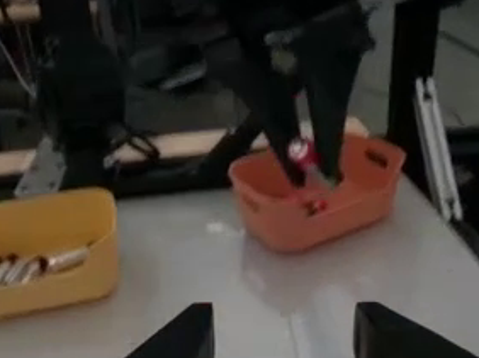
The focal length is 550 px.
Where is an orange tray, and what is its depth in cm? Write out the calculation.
Position in the image: (284, 226)
Edges: (240, 212), (400, 172)
Size in pixels = √((400 - 240)² + (212 - 172)²) = 165 px
Physical size ≈ 15.3 cm
Depth = focal length · physical size / size in pixels = 550 · 15.3 / 165 = 51.0 cm
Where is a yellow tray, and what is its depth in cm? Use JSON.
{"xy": [61, 221], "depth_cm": 50.5}
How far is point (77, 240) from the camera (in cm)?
51.1
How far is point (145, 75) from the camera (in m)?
0.310
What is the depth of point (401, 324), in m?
0.092
